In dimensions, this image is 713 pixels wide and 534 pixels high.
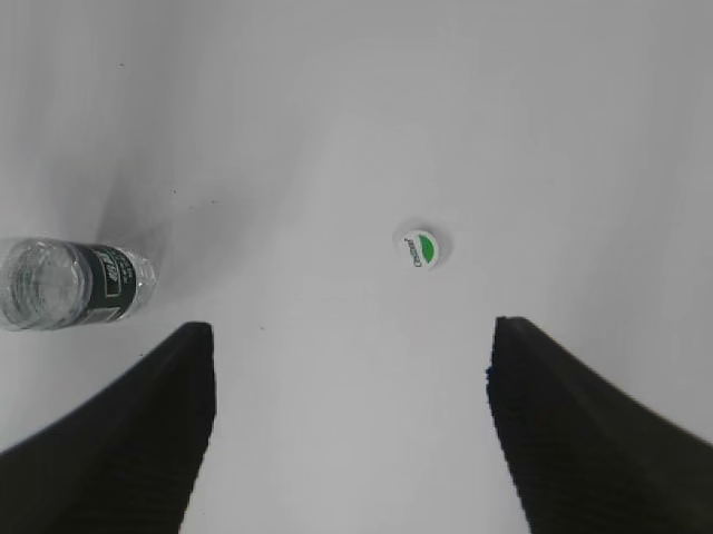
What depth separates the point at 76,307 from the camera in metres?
0.345

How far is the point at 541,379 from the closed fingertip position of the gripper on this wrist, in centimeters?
4.3

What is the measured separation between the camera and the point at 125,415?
0.081m

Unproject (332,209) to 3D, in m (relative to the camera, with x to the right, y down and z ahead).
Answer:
(-0.021, -0.029, 0.424)

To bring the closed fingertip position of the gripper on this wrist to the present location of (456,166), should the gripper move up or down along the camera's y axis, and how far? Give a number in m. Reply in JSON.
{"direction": "up", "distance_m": 0.086}

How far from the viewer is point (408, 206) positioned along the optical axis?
0.417 meters

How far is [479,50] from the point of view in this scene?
416 millimetres

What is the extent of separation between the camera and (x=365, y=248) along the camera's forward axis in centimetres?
41.9

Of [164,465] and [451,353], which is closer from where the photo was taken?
[164,465]

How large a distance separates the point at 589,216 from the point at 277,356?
0.255 metres

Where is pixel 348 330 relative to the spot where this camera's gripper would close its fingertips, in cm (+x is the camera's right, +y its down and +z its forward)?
(-0.7, 3.9, 29.7)

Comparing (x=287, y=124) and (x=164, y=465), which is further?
(x=287, y=124)

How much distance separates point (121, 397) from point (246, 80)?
0.389 meters

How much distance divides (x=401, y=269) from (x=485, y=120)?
0.423 ft

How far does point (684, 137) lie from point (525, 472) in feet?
1.221

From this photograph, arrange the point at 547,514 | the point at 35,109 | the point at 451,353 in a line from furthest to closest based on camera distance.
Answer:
1. the point at 35,109
2. the point at 451,353
3. the point at 547,514

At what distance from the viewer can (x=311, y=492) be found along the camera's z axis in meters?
0.415

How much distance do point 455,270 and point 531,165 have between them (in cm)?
9.7

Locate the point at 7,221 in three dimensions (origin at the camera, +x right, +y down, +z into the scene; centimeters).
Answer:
(-29.2, -2.0, 45.8)

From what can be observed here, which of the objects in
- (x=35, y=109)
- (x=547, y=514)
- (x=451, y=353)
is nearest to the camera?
(x=547, y=514)

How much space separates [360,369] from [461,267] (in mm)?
109

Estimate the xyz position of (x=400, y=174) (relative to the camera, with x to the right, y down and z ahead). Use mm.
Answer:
(32, -56, 419)

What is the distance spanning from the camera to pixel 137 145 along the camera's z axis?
17.62 inches

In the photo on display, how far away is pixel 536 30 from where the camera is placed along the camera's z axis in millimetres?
412

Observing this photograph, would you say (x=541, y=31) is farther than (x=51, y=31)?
No

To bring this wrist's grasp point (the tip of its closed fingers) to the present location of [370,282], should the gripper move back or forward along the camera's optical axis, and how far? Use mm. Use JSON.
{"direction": "forward", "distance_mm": 297}

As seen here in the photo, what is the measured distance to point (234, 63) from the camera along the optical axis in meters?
0.441
